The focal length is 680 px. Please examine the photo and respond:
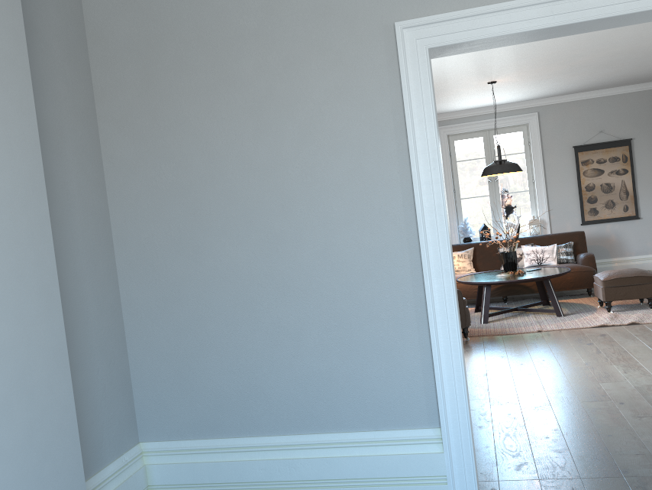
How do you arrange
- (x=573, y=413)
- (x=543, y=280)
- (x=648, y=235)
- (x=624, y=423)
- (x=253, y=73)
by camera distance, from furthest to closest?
(x=648, y=235) → (x=543, y=280) → (x=573, y=413) → (x=624, y=423) → (x=253, y=73)

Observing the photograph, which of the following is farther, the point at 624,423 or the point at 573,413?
the point at 573,413

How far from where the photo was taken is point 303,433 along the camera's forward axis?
3.26m

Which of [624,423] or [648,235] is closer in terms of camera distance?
[624,423]

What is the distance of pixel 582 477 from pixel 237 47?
2626 millimetres

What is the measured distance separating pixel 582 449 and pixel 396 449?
114 cm

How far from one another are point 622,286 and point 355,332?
5.07 m

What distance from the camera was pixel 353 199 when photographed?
10.3 ft

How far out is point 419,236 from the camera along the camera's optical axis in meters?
3.05

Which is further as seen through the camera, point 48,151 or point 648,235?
point 648,235

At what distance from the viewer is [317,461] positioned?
10.5ft

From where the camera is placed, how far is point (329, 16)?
3.12 metres

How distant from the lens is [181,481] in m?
3.36

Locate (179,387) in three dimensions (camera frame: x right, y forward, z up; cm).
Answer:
(-74, 338, -72)

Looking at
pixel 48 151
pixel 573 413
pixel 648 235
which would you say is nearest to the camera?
pixel 48 151

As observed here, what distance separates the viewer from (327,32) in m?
3.13

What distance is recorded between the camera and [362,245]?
3148mm

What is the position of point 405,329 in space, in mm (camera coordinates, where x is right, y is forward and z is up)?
(368, 3129, -388)

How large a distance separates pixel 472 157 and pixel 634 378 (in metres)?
5.72

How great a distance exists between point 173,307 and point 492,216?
24.5 feet

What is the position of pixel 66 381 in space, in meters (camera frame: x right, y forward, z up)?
(-0.94, 2.44, -0.49)

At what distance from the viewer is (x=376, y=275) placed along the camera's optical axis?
3.14 metres

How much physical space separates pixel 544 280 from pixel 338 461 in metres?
5.05
